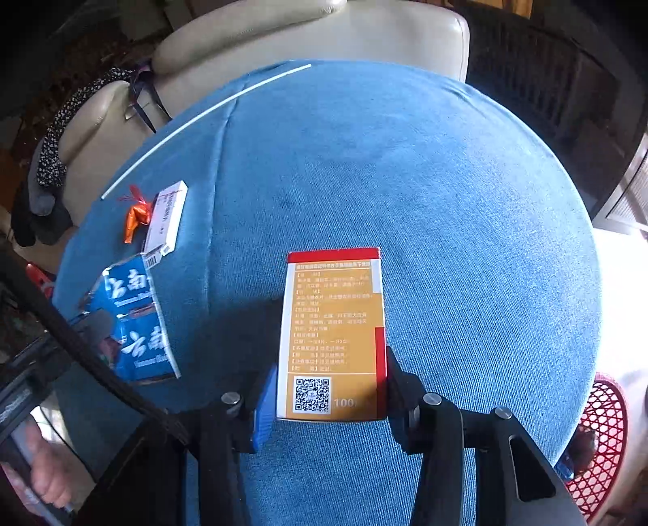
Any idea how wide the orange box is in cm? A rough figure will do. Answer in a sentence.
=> In reality, the orange box is 5 cm wide.
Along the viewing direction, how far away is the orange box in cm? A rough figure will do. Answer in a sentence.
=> Judging by eye, the orange box is 10 cm from the camera.
